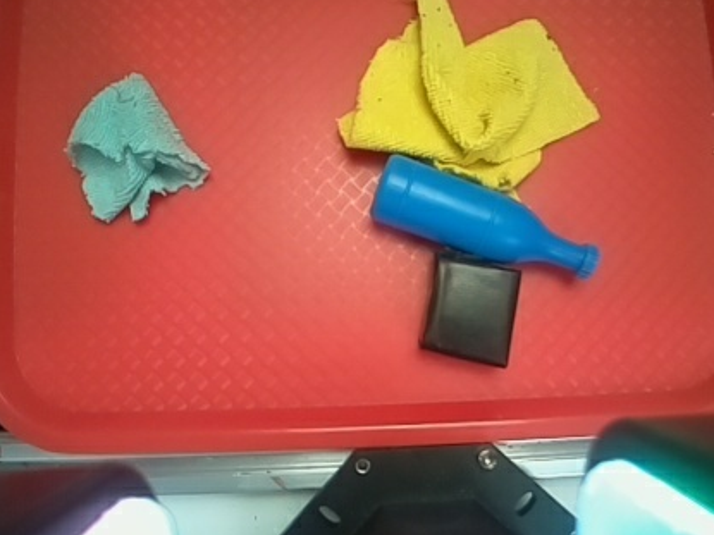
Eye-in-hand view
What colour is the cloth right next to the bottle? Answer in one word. Yellow
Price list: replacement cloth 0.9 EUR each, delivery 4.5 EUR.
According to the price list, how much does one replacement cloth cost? 0.9 EUR
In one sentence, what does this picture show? A red tray holds a crumpled teal cloth, a crumpled yellow cloth, a blue plastic bottle and a black block, with parts of a gripper at the bottom edge.
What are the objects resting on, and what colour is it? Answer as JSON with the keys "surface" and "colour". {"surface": "tray", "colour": "red"}
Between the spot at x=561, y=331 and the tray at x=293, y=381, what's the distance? 5.3 inches.
